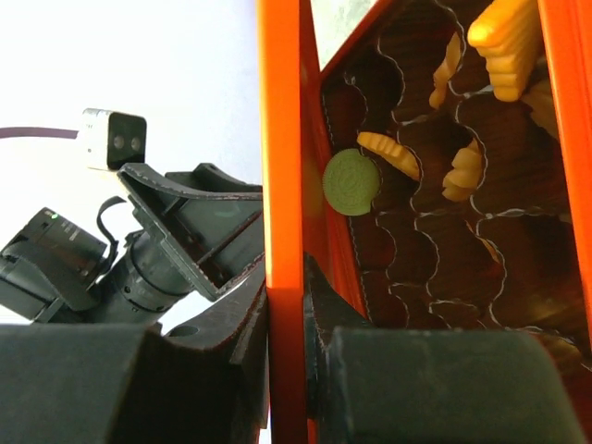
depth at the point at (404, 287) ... 228 millimetres
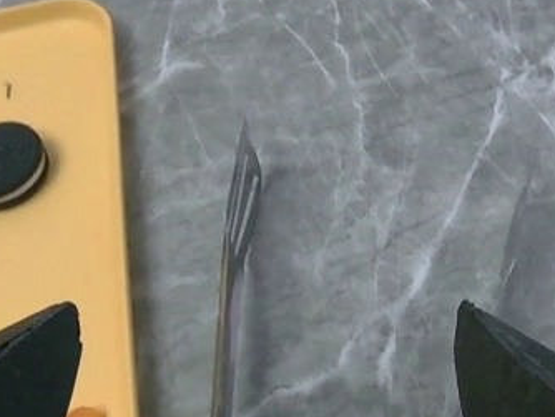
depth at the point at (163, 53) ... 359 millimetres
